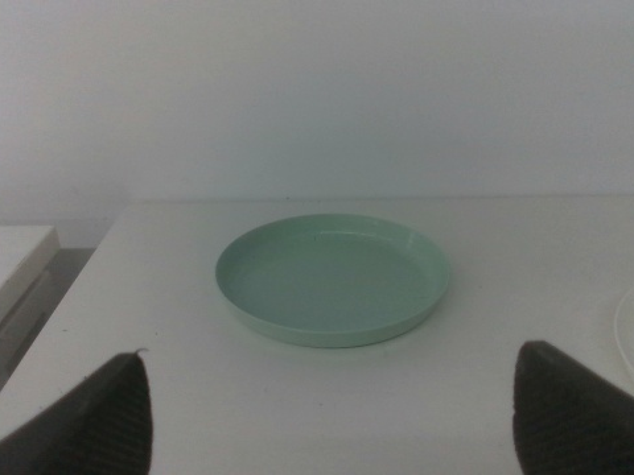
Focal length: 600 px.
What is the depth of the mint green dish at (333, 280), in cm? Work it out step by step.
True span: about 17.8 cm
Opposite edges: (217, 281), (448, 281)
Span in pixels = 448 - 217 = 231 px
Distance from the camera = focal length * true span / span in pixels = 600 * 17.8 / 231 = 46.2 cm
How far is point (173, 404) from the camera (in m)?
0.362
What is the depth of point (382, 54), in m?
0.566
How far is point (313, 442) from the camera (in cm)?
33.3
